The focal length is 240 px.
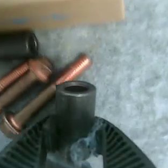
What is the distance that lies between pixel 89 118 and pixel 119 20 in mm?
76

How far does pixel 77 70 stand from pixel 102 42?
2.6cm

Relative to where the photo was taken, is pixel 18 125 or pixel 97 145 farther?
pixel 18 125

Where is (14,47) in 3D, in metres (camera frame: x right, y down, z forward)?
(-0.046, -0.024, 0.160)

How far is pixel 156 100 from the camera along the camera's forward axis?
0.503 ft

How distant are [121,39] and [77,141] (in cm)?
7.8

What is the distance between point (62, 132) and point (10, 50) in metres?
0.08

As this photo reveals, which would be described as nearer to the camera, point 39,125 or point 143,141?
point 39,125

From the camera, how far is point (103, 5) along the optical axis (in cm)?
12.4

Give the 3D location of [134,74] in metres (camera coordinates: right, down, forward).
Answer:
(0.033, -0.006, 0.156)

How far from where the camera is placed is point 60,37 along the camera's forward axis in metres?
0.17

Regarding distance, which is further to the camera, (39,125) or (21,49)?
(21,49)

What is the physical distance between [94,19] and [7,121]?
0.291 feet

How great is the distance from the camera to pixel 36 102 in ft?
0.54

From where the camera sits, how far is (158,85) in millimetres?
153

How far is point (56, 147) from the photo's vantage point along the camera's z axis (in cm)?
11.6

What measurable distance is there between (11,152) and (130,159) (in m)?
0.05

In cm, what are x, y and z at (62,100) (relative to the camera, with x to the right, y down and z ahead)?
(-1.0, 0.7, 10.8)

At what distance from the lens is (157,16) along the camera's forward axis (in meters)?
0.15

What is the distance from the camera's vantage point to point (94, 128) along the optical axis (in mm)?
116

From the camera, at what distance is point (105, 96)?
0.16 meters
